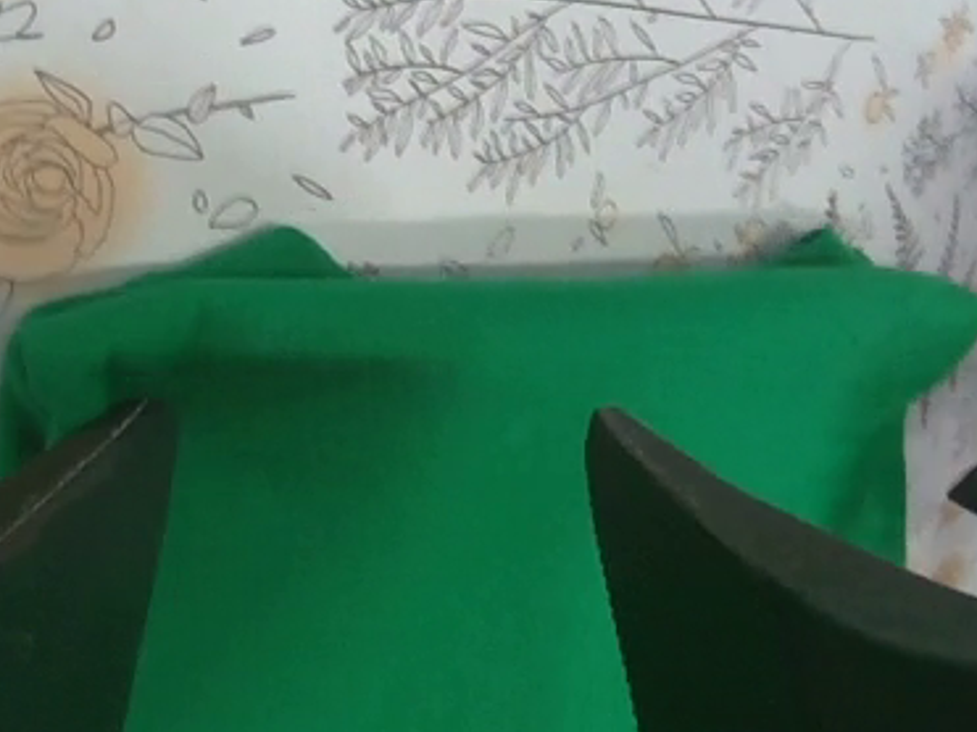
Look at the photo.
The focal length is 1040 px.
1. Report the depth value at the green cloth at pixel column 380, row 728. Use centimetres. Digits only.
19
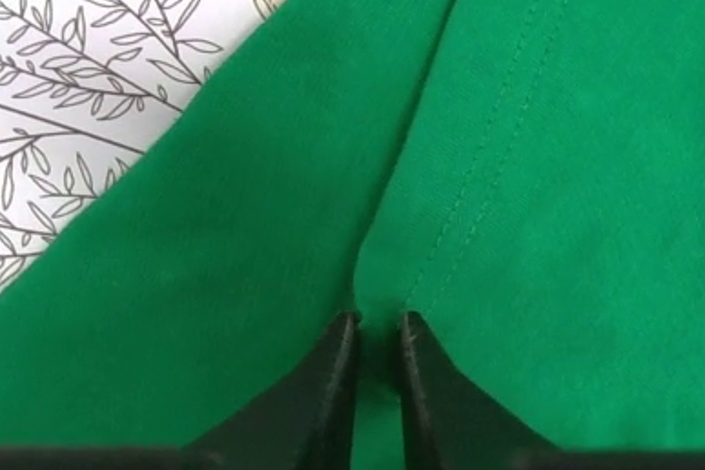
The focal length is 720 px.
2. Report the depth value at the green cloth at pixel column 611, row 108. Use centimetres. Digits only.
15
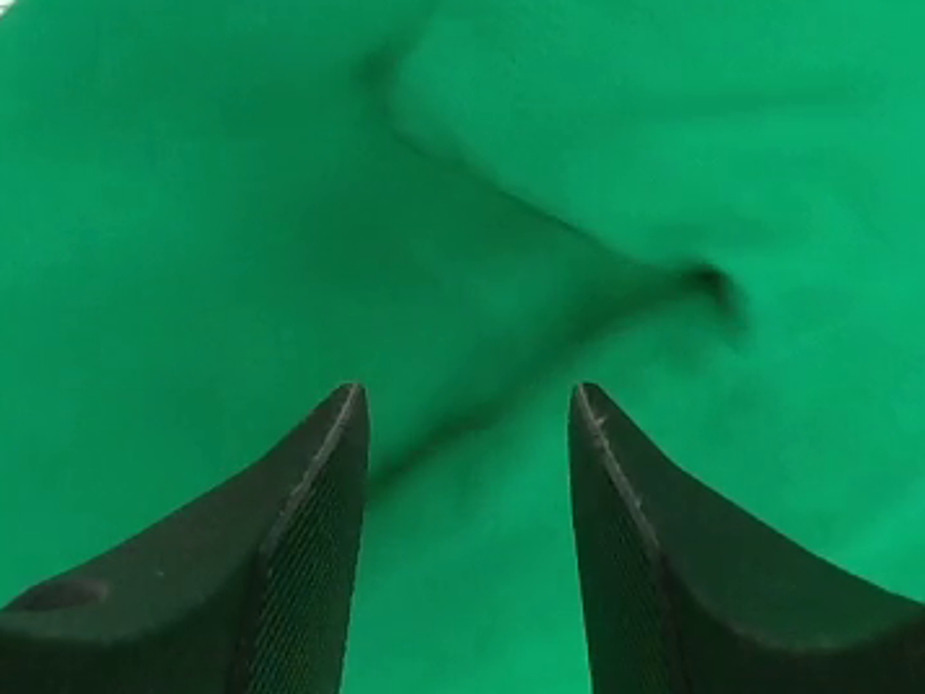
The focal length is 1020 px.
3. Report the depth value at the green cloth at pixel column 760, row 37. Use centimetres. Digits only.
19
